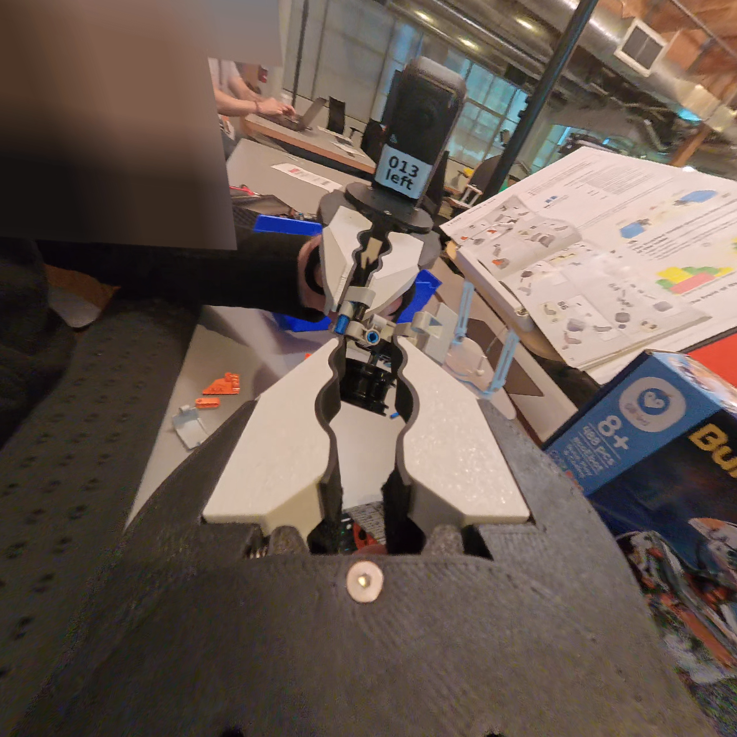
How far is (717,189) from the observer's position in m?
0.377

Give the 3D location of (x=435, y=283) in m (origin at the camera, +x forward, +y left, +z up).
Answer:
(0.592, -0.128, 0.163)

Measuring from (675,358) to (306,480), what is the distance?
34.1 centimetres

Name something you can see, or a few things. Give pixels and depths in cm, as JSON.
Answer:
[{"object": "blue box", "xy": [657, 430], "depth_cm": 25.5}, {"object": "blue pin", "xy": [370, 336], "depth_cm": 14.4}, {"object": "open booklet", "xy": [579, 247], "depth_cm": 41.0}]

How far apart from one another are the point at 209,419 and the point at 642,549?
1.371 ft

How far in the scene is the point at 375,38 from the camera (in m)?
4.827

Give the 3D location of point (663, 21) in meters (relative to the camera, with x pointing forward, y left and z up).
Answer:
(3.864, -3.686, 4.339)

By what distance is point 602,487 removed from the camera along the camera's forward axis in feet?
0.953

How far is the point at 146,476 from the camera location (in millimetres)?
273

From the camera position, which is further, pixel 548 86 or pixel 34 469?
pixel 548 86

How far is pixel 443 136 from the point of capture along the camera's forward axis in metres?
0.213

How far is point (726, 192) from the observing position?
14.57 inches

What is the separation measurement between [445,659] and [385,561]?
14 millimetres

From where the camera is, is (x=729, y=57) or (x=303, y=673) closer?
(x=303, y=673)

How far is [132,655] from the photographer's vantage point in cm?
4.2

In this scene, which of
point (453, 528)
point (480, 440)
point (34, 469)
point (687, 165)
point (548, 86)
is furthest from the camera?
point (687, 165)

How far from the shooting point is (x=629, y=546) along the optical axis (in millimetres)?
267
